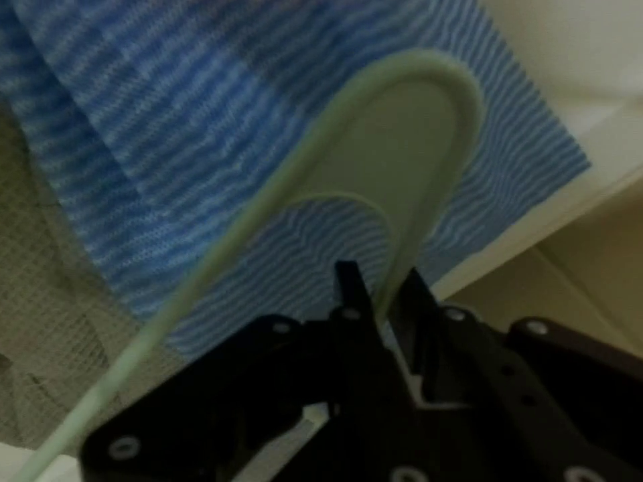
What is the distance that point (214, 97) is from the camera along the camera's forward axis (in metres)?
0.148

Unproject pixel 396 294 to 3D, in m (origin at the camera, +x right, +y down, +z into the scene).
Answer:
(0.024, 0.017, 0.162)

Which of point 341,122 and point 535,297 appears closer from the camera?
point 341,122

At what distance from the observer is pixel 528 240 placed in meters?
0.269

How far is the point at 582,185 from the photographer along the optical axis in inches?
9.88

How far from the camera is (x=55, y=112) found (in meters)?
0.141

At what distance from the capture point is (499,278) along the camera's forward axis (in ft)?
1.218

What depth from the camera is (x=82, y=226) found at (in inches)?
6.26

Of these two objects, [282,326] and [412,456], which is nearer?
[412,456]

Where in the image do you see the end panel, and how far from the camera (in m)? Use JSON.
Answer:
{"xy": [386, 143], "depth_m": 0.153}

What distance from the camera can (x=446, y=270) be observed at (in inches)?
9.60

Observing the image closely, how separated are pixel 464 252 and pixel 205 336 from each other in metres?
0.127

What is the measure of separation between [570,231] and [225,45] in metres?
0.289

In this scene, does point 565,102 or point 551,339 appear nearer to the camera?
point 551,339

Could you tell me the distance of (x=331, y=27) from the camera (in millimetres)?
168

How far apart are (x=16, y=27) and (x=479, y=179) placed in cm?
17.5

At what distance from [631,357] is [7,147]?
0.606ft

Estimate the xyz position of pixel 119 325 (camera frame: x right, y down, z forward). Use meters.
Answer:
(-0.085, 0.036, 0.202)
